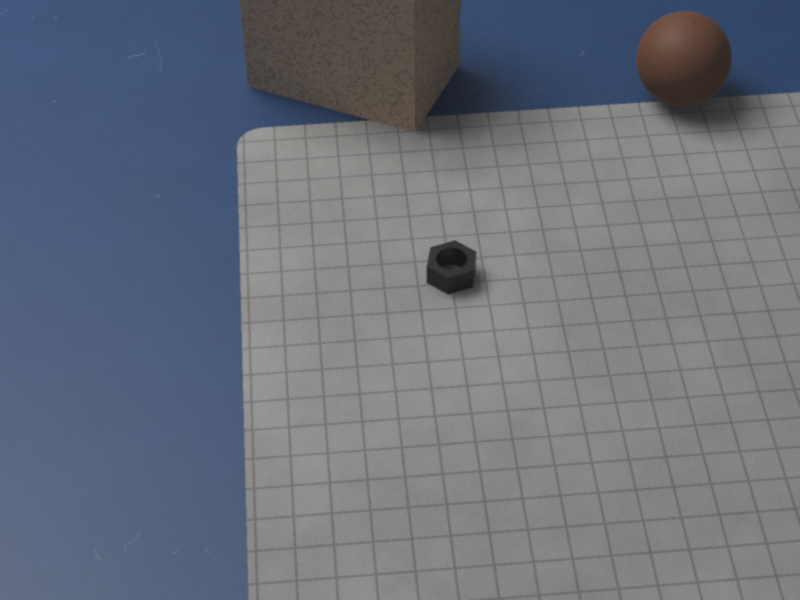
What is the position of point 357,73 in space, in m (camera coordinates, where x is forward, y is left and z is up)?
(0.732, 0.019, 0.101)

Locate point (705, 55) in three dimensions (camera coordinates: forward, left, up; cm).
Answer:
(72.2, -13.5, 10.8)

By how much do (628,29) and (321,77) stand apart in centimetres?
15.8

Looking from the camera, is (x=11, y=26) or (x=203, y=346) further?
(x=11, y=26)

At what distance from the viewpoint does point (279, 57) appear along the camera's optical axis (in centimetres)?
74.5

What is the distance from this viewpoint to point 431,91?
2.451 feet

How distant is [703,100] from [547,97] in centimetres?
7.2

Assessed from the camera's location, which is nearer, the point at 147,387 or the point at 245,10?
the point at 147,387

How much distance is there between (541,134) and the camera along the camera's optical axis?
29.17 inches

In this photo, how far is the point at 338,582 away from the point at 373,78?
251 millimetres

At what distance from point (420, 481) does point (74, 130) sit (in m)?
0.256

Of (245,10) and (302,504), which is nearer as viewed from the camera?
(302,504)

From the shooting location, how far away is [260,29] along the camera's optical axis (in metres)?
0.738

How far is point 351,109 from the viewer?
74.9cm

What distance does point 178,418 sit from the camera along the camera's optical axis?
62.9cm

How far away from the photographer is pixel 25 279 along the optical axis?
0.682 metres

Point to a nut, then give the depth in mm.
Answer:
(451, 257), 681 mm

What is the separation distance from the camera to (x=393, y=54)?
71.5cm
